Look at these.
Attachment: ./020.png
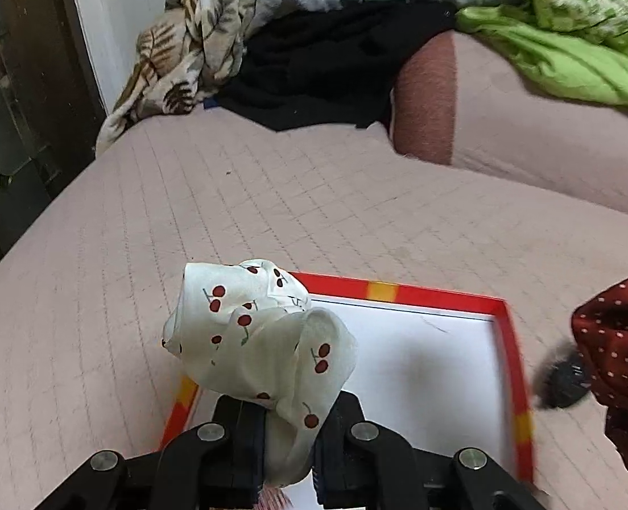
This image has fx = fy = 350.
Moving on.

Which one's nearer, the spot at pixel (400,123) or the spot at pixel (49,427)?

spot at pixel (49,427)

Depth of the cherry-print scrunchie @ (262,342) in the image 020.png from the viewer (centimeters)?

8.7

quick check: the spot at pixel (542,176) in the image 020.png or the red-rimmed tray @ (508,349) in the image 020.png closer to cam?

red-rimmed tray @ (508,349) in the image 020.png

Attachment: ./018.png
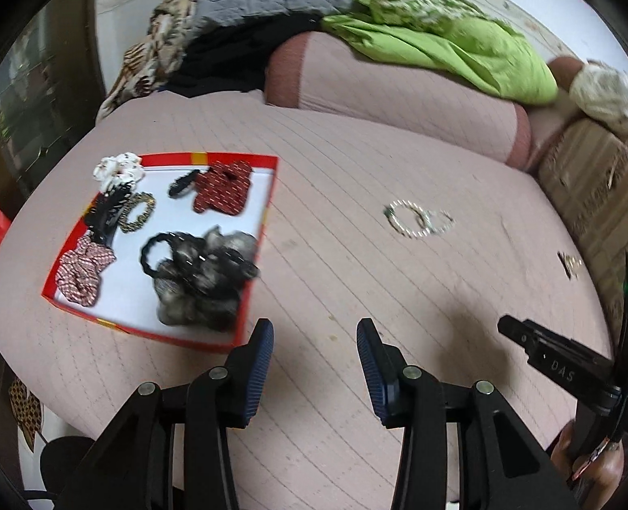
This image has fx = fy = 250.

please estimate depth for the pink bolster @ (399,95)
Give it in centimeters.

49.5

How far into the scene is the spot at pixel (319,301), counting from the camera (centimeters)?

23.4

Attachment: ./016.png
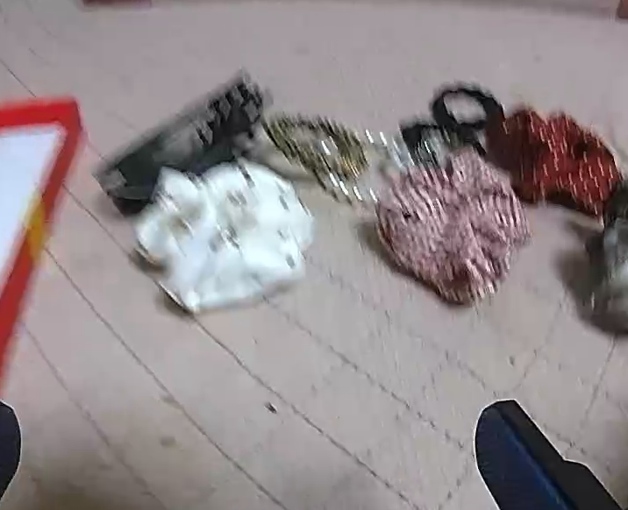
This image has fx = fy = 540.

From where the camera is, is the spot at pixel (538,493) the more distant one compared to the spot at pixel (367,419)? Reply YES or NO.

NO

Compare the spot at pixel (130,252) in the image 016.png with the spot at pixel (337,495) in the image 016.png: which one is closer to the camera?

spot at pixel (337,495) in the image 016.png

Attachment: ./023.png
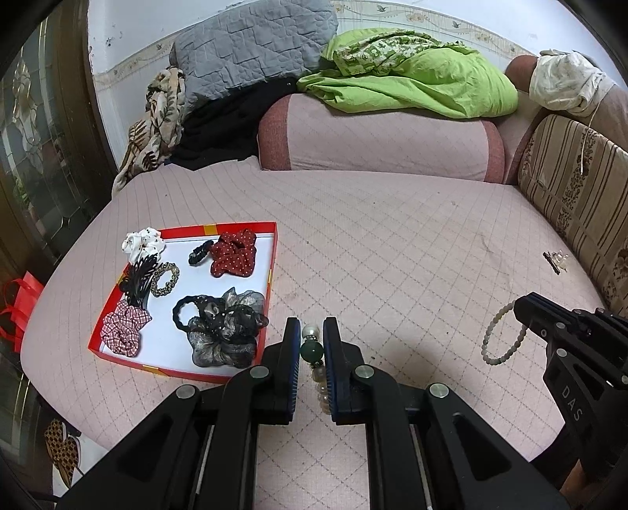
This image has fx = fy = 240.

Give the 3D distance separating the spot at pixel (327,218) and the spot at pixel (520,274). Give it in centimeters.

38.9

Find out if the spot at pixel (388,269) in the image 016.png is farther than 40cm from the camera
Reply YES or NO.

NO

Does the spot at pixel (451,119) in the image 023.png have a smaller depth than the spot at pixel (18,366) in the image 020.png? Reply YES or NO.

NO

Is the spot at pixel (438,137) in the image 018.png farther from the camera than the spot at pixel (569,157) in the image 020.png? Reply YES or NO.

YES

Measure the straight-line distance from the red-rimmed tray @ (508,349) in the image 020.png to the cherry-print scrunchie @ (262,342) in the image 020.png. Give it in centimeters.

26.6

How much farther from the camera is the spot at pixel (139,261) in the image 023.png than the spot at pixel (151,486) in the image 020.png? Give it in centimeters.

25.8

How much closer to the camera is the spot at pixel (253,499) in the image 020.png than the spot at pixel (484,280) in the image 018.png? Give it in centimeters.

21.3

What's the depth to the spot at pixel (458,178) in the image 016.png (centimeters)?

27.5

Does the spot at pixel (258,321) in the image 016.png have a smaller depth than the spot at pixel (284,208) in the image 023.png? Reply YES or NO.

YES

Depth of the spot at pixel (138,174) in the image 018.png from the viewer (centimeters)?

29.9

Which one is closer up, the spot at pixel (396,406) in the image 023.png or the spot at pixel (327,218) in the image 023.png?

spot at pixel (396,406) in the image 023.png

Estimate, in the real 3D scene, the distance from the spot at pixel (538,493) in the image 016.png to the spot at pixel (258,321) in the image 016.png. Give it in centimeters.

17.5

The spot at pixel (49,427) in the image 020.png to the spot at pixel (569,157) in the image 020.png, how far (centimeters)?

79.5

